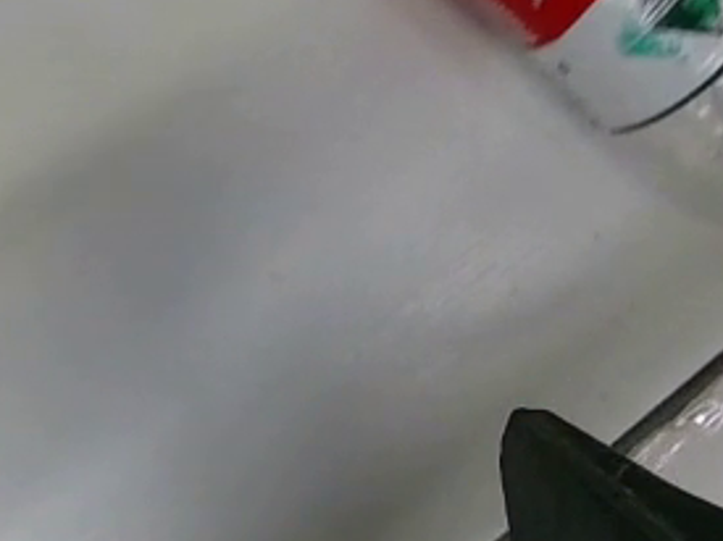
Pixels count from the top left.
**Give me the depth of the point at (209, 418). I need it in m.**
The camera sees the point at (209, 418) at a depth of 0.291m.

**I want the one farther from the camera, the point at (111, 392) or the point at (679, 526).**
Of the pair the point at (111, 392) and the point at (679, 526), the one farther out is the point at (111, 392).

**What depth would a depth sensor at the camera report for the point at (143, 250), in m?**
The point at (143, 250) appears at a camera distance of 0.283m.

**If you measured from the camera, would the point at (569, 292) or the point at (161, 332) be closer?**
In the depth comparison of the point at (569, 292) and the point at (161, 332), the closer one is the point at (161, 332).

**What's the distance to the point at (132, 305) from the camera position, in m?**
Looking through the camera, the point at (132, 305) is about 0.282m away.

**how far between the point at (679, 526) and the point at (132, 305)
I need it in m.**
In the real scene, the point at (679, 526) and the point at (132, 305) are separated by 0.206m, point to point.

